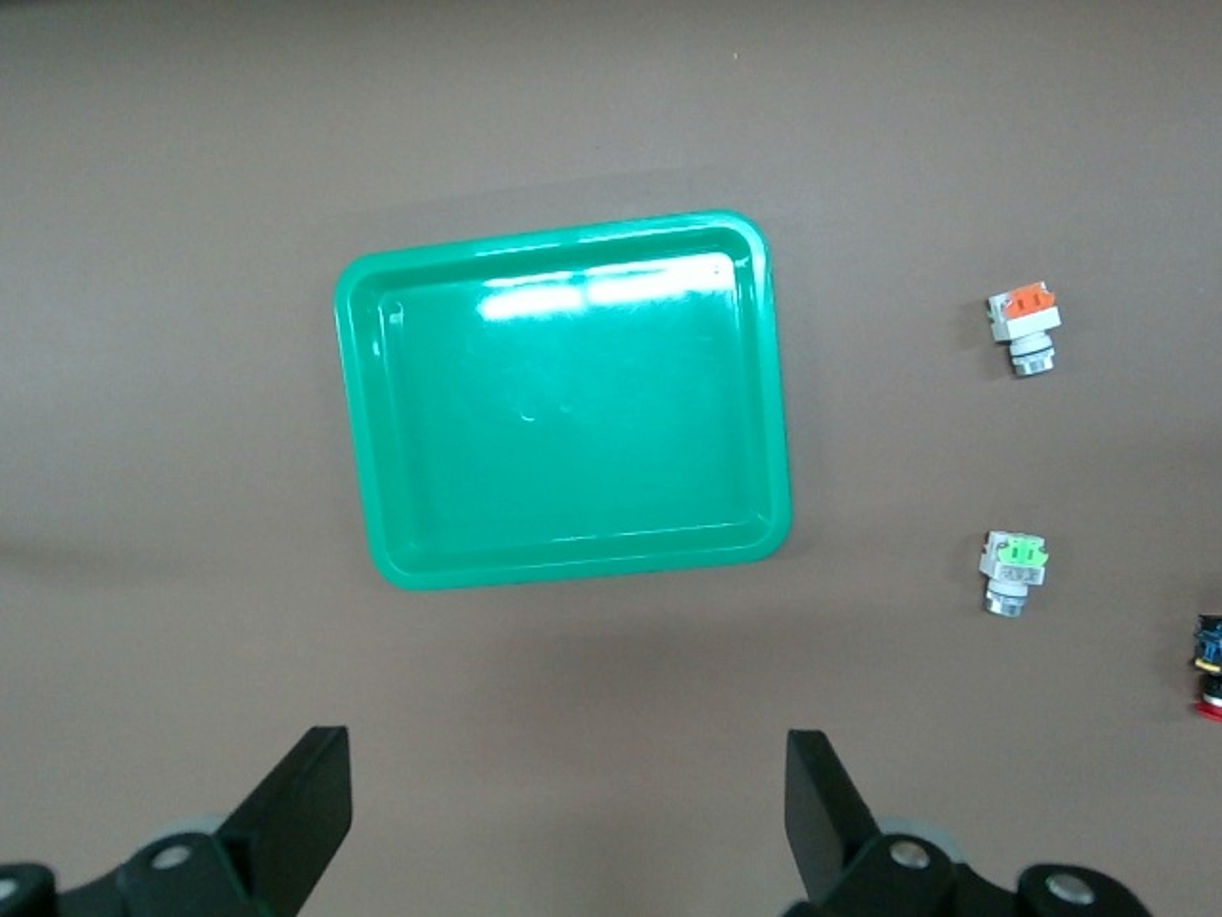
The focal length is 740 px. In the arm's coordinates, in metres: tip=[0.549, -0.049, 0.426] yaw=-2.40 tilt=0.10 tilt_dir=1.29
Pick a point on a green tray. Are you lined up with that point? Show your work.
Green tray: at (571, 404)
Where the gripper would land: (649, 468)
Error right in the image ≈ -0.061 m
Error up in the image ≈ 0.052 m
Image right, in the arm's axes = (cos(yaw), sin(yaw)) = (cos(-2.40), sin(-2.40)) = (-0.737, -0.675)
Image up, in the arm's axes = (-sin(yaw), cos(yaw)) = (0.675, -0.737)
Move = error right × image right + error up × image up = -0.061 × (-0.737, -0.675) + 0.052 × (0.675, -0.737) = (0.080, 0.003) m
New position = tip + move = (0.549, -0.049) + (0.080, 0.003) = (0.629, -0.046) m
Length of the move = √(0.080² + 0.003²) = 0.080 m
Lined up (within 0.02 m)? 0.080 ≥ 0.02, so no
